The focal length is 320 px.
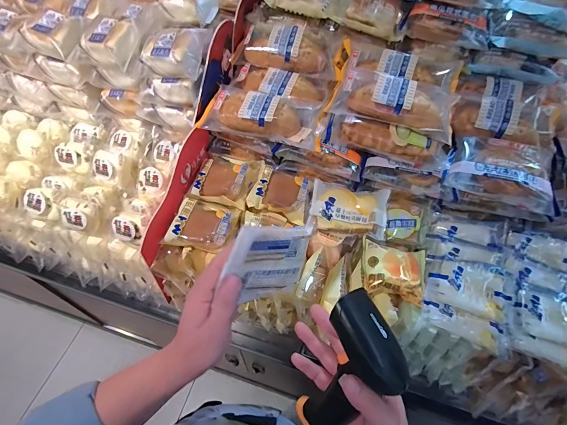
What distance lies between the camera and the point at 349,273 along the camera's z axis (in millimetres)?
543

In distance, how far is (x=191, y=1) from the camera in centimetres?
55.9

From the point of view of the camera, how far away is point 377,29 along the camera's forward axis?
0.62 meters

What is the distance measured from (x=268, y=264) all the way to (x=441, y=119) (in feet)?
1.28

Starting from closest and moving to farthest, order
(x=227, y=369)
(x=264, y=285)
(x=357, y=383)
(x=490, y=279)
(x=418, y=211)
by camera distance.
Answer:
(x=357, y=383) < (x=264, y=285) < (x=490, y=279) < (x=418, y=211) < (x=227, y=369)

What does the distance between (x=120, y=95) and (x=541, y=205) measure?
761 millimetres

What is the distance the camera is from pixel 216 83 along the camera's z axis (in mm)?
628

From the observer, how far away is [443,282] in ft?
1.66

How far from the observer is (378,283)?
50.0 cm

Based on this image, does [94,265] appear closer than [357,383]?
No

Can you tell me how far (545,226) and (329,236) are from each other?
369 mm

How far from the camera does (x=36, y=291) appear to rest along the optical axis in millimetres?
1569

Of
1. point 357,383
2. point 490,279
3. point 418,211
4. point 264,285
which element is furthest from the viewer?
point 418,211

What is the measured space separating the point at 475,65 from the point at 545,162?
0.764ft

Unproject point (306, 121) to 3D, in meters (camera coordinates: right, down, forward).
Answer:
(0.043, -0.170, 0.592)

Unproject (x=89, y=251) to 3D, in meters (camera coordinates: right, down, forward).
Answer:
(-0.377, 0.076, 0.620)

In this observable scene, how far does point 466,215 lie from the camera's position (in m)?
0.59

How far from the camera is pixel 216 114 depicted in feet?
1.92

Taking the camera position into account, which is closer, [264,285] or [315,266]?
[264,285]

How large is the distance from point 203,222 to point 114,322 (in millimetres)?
1188

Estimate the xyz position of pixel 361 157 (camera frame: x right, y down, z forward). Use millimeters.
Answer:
(145, -101, 589)

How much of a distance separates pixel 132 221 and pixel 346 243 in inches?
15.17

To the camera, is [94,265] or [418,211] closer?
[418,211]
